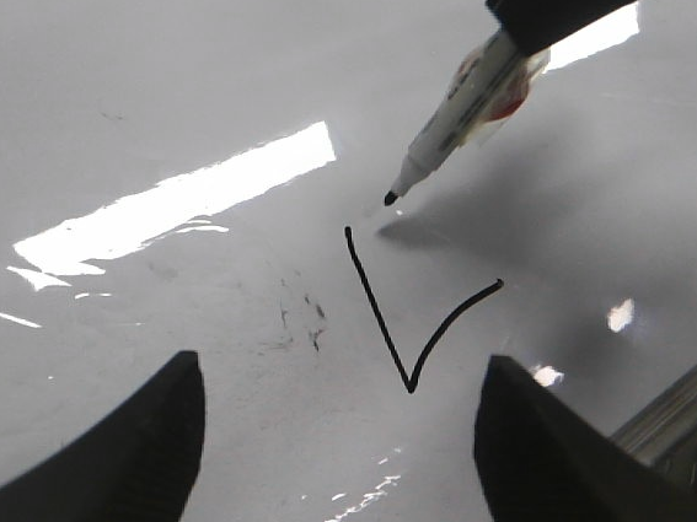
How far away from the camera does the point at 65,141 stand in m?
0.239

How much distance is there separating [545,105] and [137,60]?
0.213m

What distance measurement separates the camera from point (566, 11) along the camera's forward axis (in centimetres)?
19.8

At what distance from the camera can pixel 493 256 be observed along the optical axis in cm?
28.2

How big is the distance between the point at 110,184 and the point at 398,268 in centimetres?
12.3

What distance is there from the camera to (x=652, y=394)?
279 mm

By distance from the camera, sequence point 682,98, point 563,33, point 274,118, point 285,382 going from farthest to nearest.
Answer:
point 682,98 → point 274,118 → point 285,382 → point 563,33

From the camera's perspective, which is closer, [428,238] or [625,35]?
[428,238]

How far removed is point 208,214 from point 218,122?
0.045 meters

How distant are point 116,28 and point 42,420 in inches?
6.53

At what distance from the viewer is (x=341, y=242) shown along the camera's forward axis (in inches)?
10.25

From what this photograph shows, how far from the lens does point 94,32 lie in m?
0.259

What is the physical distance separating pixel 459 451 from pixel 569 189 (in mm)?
149

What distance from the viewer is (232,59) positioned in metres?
0.277

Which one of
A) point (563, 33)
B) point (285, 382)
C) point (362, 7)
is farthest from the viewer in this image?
point (362, 7)

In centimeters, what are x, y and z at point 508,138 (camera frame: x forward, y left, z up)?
(31.3, -8.3, 6.4)

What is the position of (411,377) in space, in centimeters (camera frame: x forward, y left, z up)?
(24.6, -2.5, -4.6)

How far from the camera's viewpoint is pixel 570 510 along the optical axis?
0.078 meters

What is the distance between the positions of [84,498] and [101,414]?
0.499 ft

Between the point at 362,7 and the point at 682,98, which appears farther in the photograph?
the point at 682,98

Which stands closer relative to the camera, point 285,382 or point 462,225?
point 285,382

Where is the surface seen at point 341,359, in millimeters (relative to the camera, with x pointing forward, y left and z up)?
(240, 3, -38)

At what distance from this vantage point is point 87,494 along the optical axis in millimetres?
69
